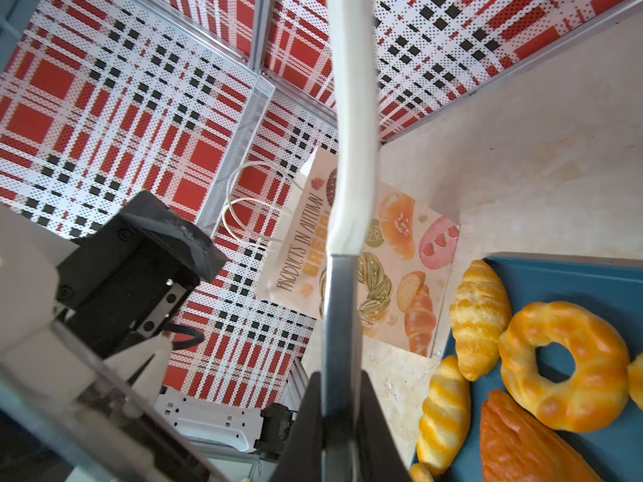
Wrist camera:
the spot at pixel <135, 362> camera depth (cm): 15.9
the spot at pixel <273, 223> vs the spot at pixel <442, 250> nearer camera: spot at pixel <442, 250>
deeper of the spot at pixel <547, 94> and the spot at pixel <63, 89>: spot at pixel <63, 89>
